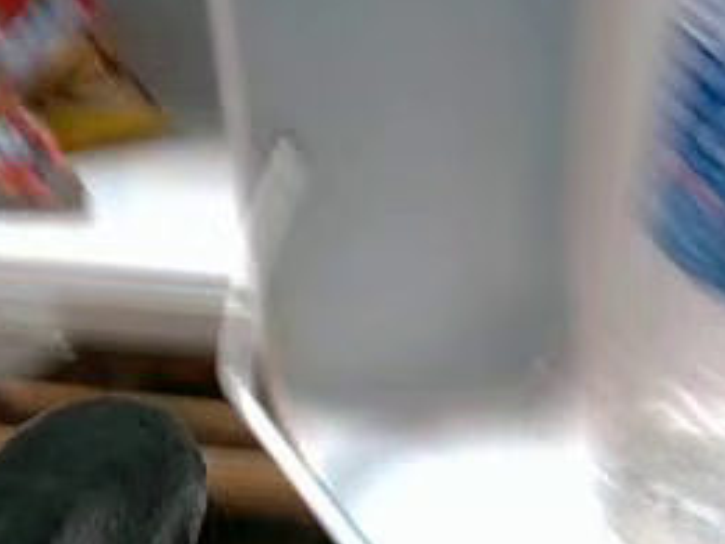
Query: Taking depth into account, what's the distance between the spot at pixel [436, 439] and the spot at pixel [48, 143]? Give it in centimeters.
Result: 28.9 cm
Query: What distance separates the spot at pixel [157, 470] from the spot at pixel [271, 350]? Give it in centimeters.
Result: 16.4 cm
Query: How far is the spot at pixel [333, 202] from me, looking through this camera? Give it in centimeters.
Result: 24.3 cm
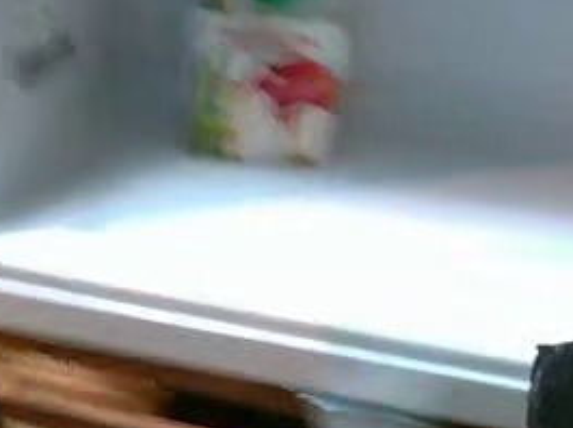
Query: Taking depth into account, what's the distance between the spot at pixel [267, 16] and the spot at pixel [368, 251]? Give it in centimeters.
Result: 12.0 cm
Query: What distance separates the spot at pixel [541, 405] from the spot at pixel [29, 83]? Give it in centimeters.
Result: 33.8 cm
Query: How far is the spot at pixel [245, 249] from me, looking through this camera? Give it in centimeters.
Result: 36.6 cm
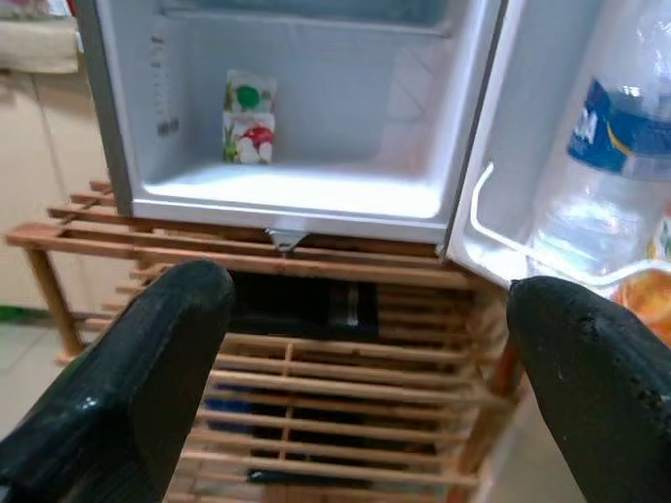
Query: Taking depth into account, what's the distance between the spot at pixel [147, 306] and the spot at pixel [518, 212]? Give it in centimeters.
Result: 33.8 cm
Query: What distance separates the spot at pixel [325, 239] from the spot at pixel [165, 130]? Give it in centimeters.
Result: 25.0 cm
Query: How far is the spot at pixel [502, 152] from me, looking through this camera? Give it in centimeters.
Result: 31.9 cm
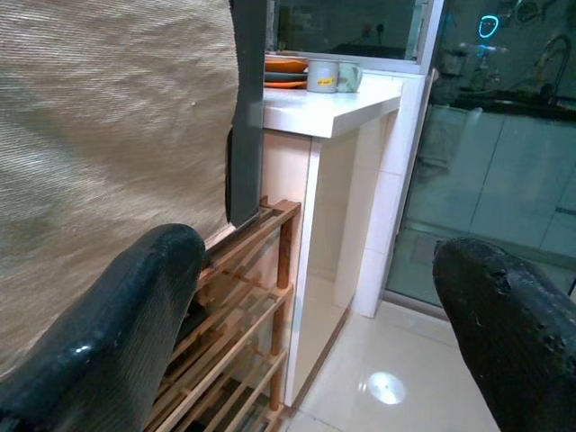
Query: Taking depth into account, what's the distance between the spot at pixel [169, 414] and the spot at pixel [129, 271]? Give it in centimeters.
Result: 49.2 cm
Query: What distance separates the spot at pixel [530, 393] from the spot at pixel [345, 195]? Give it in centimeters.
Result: 77.5 cm
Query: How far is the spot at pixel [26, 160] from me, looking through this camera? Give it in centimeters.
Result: 23.3 cm
